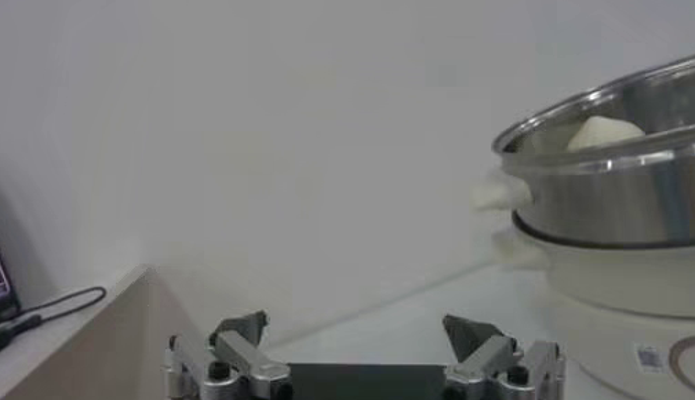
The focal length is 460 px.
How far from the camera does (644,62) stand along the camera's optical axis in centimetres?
64.0

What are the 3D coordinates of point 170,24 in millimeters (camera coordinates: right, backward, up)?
(-247, -628, 244)

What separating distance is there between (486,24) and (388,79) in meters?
0.15

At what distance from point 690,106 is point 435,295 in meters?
0.38

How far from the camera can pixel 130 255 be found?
0.68m

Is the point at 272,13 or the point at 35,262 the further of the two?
the point at 35,262

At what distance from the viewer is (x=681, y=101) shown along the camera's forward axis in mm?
466

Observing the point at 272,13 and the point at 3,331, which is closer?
the point at 3,331

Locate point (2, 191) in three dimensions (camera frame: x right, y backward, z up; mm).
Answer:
(-516, -661, 13)

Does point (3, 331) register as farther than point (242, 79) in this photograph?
No

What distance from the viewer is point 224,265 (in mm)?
690

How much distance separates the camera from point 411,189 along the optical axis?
0.67 metres

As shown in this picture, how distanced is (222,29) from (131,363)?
1.761ft

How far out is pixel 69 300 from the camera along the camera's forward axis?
22.81 inches

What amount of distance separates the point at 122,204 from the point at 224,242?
0.529 ft

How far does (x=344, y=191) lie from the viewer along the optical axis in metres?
0.67

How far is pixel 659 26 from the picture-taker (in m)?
0.63
